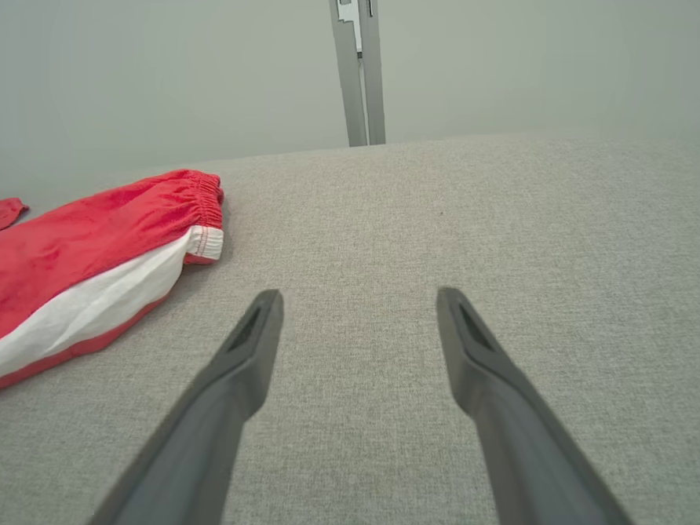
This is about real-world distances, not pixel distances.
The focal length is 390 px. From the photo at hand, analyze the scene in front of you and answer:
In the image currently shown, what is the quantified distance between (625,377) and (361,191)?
249 mm

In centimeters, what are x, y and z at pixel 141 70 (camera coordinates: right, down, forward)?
(-39.3, -36.3, 72.1)

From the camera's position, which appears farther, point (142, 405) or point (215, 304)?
point (215, 304)

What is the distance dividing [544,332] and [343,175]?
251 mm

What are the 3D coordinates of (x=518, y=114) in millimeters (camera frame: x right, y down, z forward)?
(315, -277, 727)

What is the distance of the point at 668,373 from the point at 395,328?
0.469 feet

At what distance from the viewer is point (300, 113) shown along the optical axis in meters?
0.757

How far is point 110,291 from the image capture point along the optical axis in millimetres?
241

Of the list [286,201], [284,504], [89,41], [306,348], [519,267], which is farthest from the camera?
[89,41]

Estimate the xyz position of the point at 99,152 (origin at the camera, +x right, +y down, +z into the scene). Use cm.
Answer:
(-54.6, -23.9, 82.9)

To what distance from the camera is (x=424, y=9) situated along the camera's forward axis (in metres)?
0.641

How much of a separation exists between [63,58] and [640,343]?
969mm

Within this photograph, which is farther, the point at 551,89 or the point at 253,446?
the point at 551,89

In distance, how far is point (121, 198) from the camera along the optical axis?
12.93 inches

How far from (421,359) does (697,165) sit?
0.343 metres

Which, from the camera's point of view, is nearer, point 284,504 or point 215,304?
point 284,504

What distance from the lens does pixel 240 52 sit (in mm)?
694

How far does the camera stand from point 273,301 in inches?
3.94

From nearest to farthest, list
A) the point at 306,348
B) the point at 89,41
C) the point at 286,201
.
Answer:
the point at 306,348, the point at 286,201, the point at 89,41

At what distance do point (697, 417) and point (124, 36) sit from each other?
90.6cm

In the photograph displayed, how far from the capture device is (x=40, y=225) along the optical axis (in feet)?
1.025

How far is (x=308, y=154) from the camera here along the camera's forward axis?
1.576 feet

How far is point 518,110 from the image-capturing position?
2.375 ft
